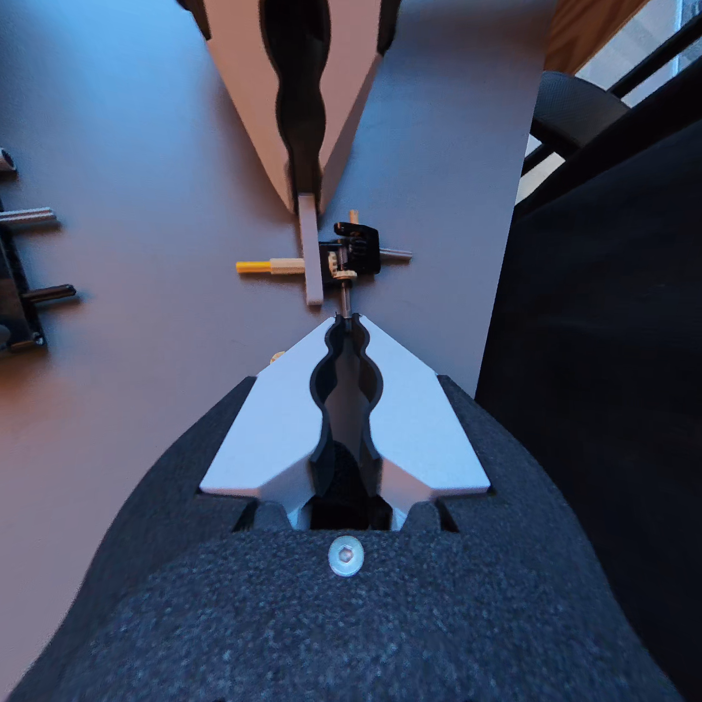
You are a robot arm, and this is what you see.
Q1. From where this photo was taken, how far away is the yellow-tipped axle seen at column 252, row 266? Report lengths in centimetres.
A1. 13.9 cm.

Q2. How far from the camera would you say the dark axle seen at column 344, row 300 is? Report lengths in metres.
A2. 0.153 m.

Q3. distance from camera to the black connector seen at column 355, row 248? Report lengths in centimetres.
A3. 15.0 cm.

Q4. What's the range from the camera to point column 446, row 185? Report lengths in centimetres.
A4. 18.6 cm.

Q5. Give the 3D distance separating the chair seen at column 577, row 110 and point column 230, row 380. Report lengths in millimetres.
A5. 424 mm.

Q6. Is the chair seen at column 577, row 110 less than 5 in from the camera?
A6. Nope.

